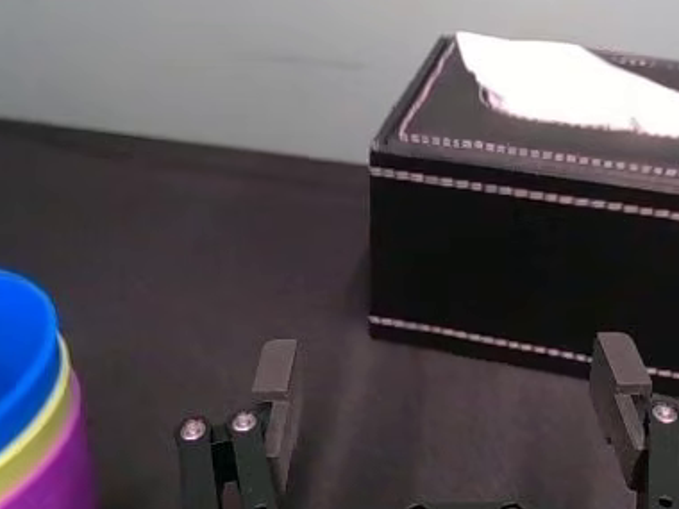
**the depth at the spot at pixel (115,161)?**
442 mm

**Could you estimate how far the spot at pixel (379,47) is from the camera?**
653 mm

**The spot at pixel (115,161) and the spot at pixel (74,122): distance?**
432 mm

**Now find how far the spot at pixel (379,47) is from the spot at pixel (204,304).**
400 mm

**Depth reading at the spot at pixel (74,122)?**
828 mm

**I'd like to know the distance between the spot at pixel (647,209) and the spot at pixel (678,443).**
105 mm

